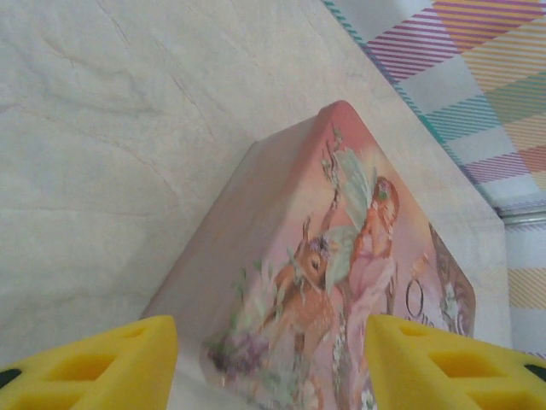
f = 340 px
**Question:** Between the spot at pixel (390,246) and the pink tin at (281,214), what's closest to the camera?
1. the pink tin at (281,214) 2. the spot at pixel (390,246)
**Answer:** 1

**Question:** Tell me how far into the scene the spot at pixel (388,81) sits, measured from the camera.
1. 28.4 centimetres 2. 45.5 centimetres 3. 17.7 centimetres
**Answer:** 2

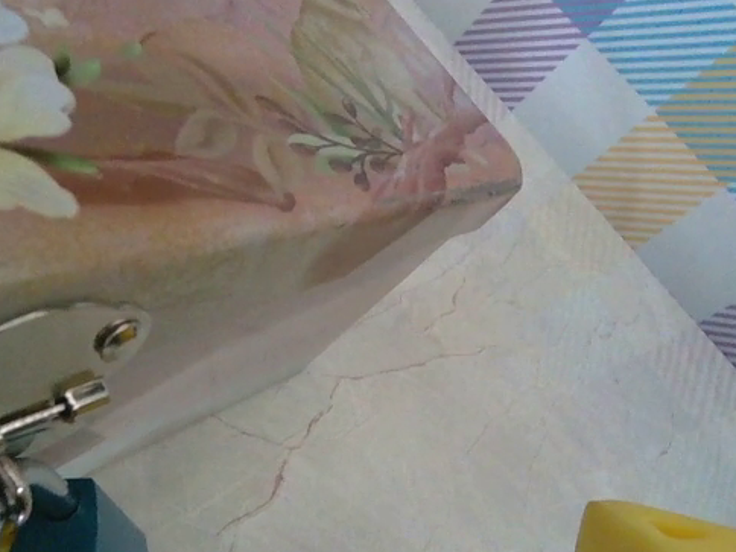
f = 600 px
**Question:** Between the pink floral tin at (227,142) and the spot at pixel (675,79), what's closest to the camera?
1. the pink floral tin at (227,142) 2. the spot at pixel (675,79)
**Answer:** 1

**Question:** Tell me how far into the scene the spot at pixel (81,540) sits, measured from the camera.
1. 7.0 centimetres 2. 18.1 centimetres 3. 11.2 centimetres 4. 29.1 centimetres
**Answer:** 1

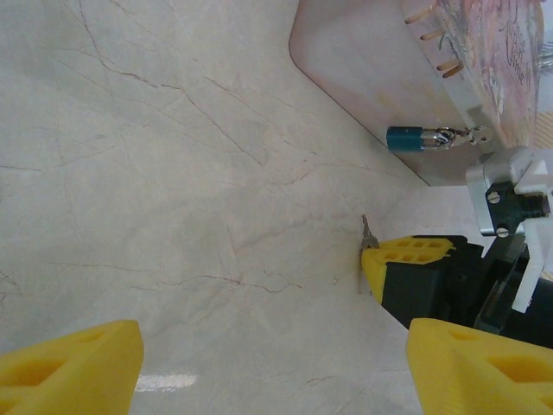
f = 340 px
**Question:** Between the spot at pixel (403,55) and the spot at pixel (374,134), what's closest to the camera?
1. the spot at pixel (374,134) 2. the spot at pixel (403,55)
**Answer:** 2

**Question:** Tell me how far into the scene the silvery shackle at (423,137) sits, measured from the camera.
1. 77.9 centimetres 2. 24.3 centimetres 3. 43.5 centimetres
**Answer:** 2

